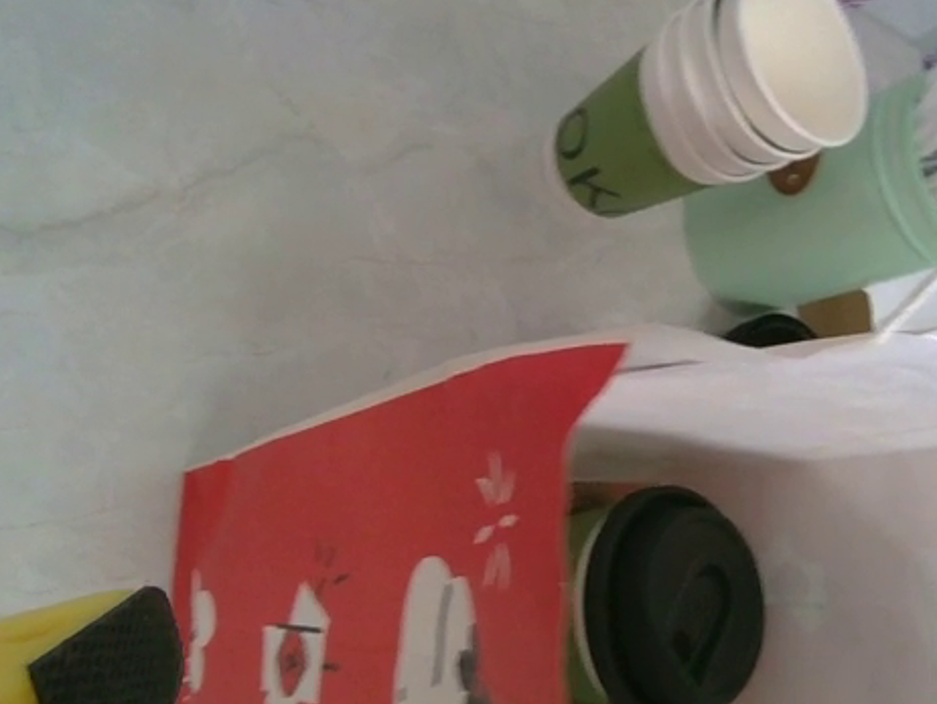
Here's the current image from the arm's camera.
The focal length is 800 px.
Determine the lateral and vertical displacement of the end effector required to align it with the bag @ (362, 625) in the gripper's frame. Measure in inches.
left by 1.8 inches / down by 2.5 inches
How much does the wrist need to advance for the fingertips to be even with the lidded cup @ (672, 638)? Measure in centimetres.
roughly 13.4 centimetres
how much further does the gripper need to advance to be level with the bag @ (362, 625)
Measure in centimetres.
roughly 6.3 centimetres
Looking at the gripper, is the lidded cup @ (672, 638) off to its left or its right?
right
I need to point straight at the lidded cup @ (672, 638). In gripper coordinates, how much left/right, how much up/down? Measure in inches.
right by 1.5 inches / down by 5.7 inches
